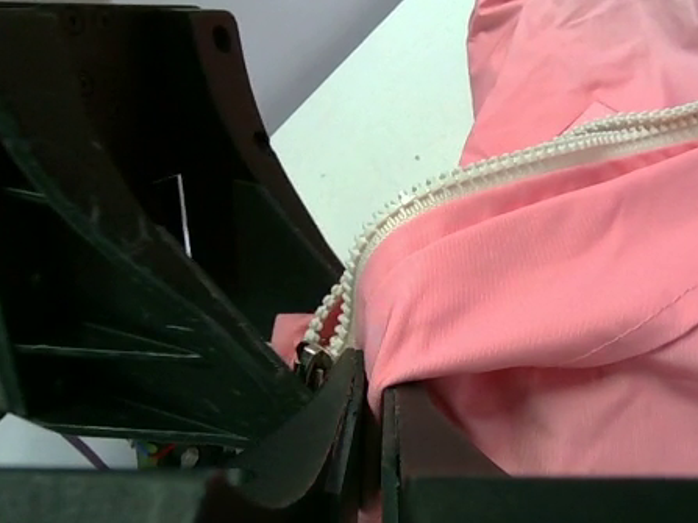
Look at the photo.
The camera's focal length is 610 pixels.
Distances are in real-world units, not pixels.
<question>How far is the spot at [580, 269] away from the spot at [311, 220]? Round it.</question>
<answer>8 centimeters.</answer>
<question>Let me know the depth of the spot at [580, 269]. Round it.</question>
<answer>17 centimeters.</answer>
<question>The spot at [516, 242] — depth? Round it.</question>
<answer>16 centimeters.</answer>
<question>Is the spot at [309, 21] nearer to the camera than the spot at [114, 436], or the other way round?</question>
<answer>The spot at [114, 436].</answer>
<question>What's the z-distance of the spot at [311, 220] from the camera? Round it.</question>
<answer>20 centimeters.</answer>
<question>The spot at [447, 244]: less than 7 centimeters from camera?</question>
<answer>No.</answer>
